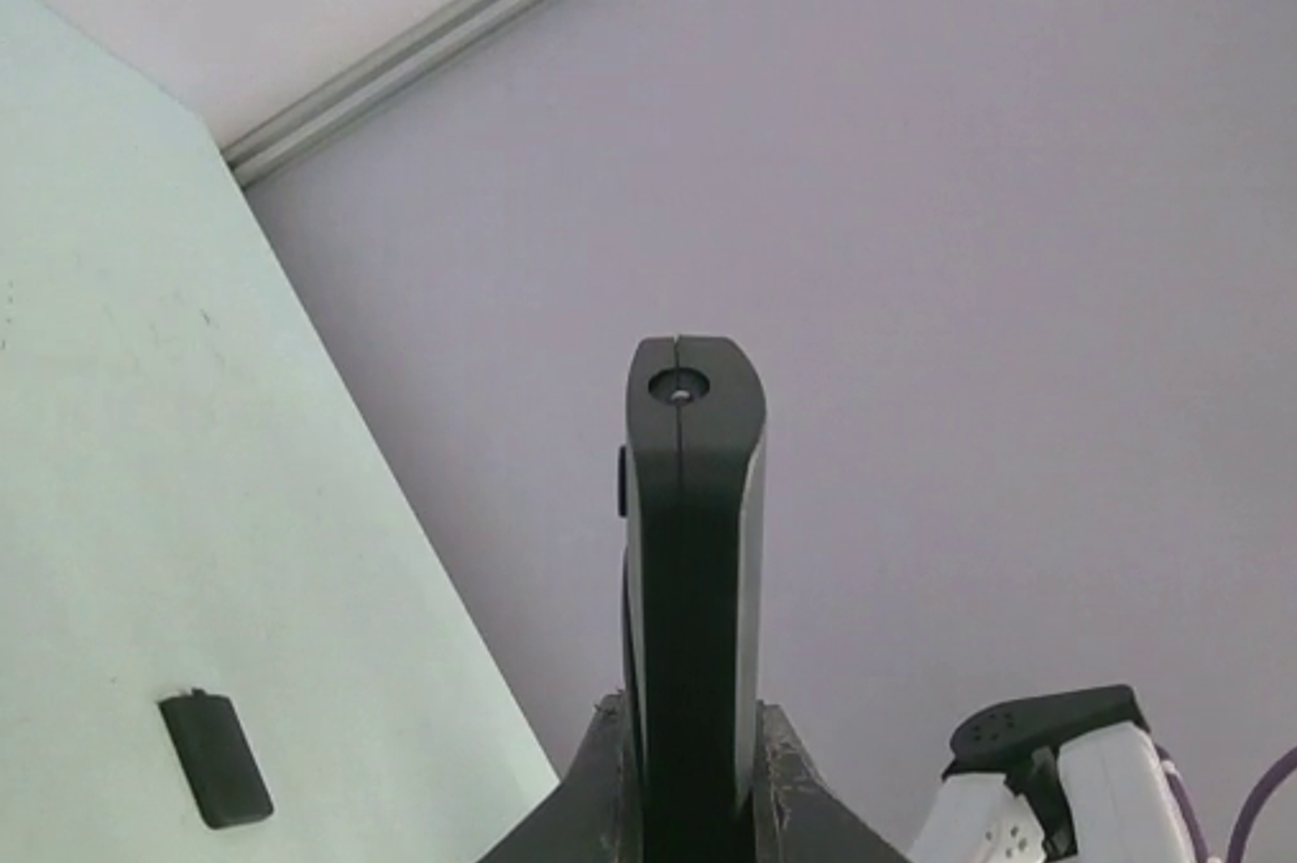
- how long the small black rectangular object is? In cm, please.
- 5.9 cm.
